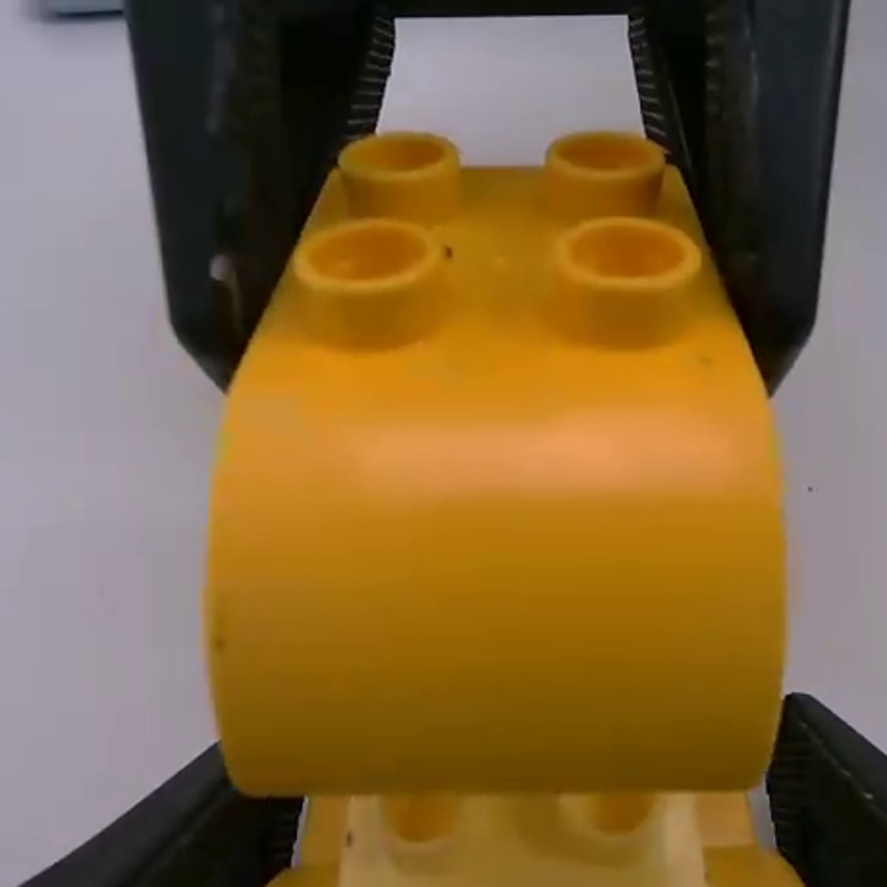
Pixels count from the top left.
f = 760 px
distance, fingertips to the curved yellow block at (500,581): 6.0 centimetres
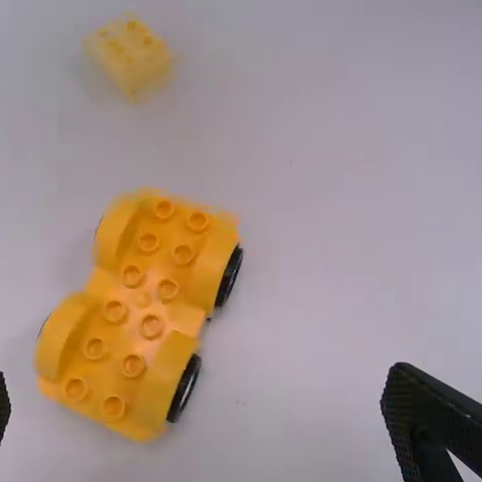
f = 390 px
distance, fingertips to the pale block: 18.5 centimetres
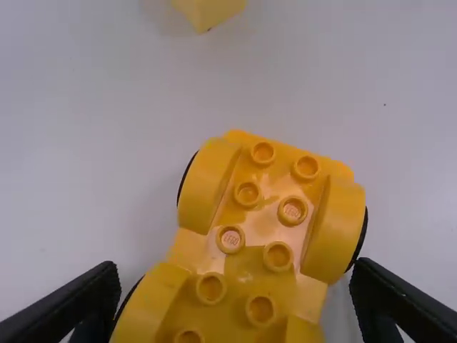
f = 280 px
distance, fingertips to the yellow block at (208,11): 13.0 centimetres
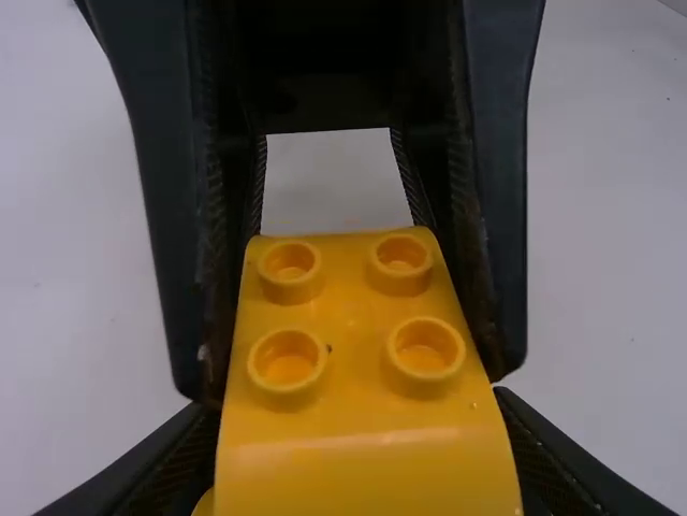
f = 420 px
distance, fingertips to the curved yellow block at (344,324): 4.5 centimetres
